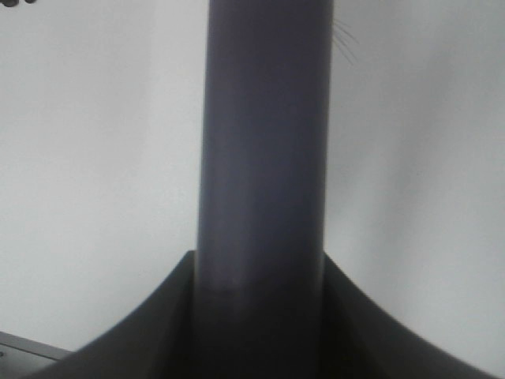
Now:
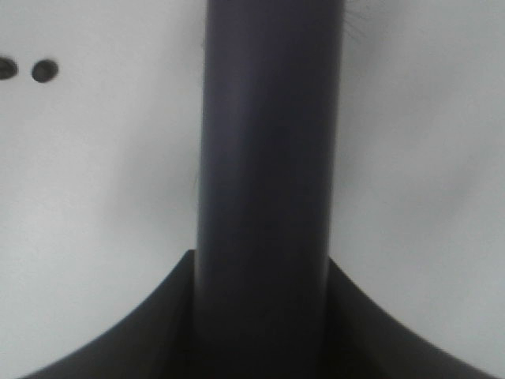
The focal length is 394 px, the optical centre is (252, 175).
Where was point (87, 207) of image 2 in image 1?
[62, 77]
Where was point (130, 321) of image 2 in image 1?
on the gripper
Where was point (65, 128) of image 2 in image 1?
[41, 29]
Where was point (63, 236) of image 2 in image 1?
[54, 99]
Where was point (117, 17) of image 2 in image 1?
out of view
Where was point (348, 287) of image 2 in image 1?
on the gripper
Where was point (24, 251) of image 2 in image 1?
[36, 113]
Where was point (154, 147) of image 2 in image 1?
[89, 29]
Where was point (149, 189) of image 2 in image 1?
[93, 59]
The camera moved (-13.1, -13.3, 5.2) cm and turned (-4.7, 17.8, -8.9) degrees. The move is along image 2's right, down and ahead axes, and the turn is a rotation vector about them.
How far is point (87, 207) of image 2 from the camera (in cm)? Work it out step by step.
Same point in image 1: (62, 77)
Lens distortion: small
Corrected for the turn = (62, 77) rotated by (4.7, -17.8, 8.9) degrees = (-104, -34)
Parallax in y = -34 - 207 = -241 px
Pixels from centre = -34 - 175 = -209 px
Depth = (focal length × move down - pixels from centre × move ahead) / parallax = (394 × (-13.3) - (-209) × 5.2) / (-241) = (-5240.2 - (-1086.8)) / (-241) = -4153.4 / (-241) = 17.2 cm
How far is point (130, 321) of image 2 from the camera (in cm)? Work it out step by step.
Same point in image 1: it moves with the camera, so can't triangulate
Depth by eye ≈ 7.8 cm
